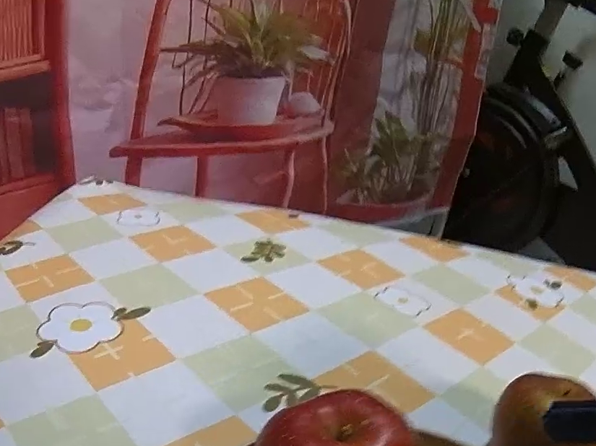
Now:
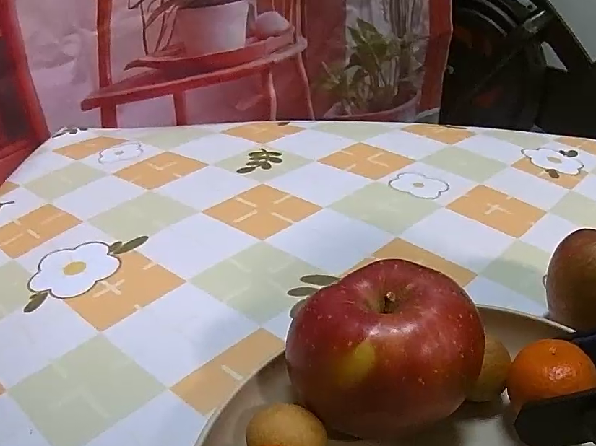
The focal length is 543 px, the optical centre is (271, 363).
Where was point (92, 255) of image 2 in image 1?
[98, 316]
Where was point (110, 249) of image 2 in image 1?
[116, 313]
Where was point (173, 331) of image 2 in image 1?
[158, 404]
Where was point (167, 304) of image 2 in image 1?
[157, 378]
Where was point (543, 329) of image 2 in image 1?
out of view
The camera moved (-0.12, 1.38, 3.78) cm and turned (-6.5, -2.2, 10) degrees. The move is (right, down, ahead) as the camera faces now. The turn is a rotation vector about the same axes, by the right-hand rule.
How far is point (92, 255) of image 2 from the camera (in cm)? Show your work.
In image 1: (98, 316)
Lens distortion: too large to triangulate
Depth ≈ 31.3 cm
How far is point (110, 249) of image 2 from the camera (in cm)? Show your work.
In image 1: (116, 313)
Lens distortion: too large to triangulate
Depth ≈ 31.7 cm
